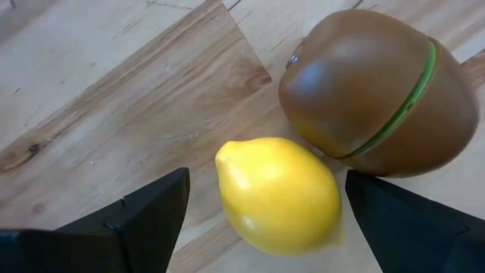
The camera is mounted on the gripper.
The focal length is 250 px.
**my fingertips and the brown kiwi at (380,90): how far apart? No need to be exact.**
0.06 m.

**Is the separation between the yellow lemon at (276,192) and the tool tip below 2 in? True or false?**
True.

